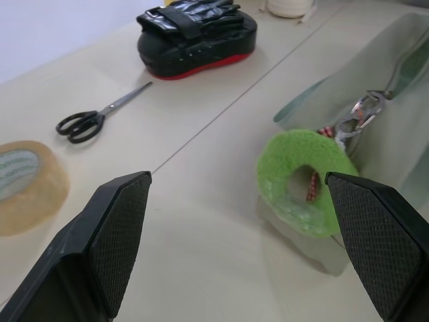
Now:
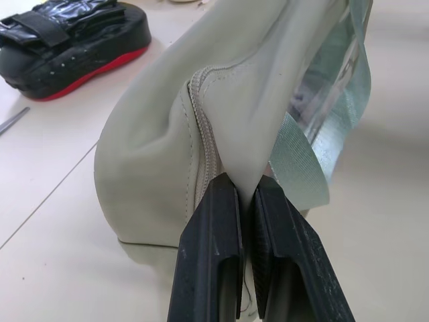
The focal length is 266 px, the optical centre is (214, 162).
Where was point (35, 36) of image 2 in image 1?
[176, 28]
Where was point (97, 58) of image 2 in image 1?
[216, 54]
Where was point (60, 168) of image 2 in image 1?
[182, 135]
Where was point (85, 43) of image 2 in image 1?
[211, 41]
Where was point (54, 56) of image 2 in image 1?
[187, 47]
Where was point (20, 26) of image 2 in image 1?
[162, 17]
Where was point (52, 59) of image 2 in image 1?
[185, 48]
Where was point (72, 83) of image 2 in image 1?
[191, 70]
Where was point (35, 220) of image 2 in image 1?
[165, 169]
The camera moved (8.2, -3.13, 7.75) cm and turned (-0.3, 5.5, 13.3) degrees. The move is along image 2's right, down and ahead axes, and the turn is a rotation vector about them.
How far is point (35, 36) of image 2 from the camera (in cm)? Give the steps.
Match in image 1: (176, 28)
Lens distortion: small
Corrected for the turn = (176, 28) rotated by (0.3, -5.5, -13.3) degrees = (119, 39)
Disparity in x = 119 - 35 = 84 px
Pixels from centre = 119 - 214 = -95 px
Depth = (focal length · move right - pixels from centre · move ahead) / disparity = (266 · 8.2 - (-95) · 7.75) / 84 = (2181.2 - (-736.25)) / 84 = 2917.45 / 84 = 34.7 cm
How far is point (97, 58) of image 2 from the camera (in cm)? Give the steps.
Match in image 1: (216, 54)
Lens distortion: small
Corrected for the turn = (216, 54) rotated by (0.3, -5.5, -13.3) degrees = (165, 57)
Disparity in x = 165 - 97 = 68 px
Pixels from centre = 165 - 214 = -49 px
Depth = (focal length · move right - pixels from centre · move ahead) / disparity = (266 · 8.2 - (-49) · 7.75) / 68 = (2181.2 - (-379.75)) / 68 = 2560.95 / 68 = 37.7 cm
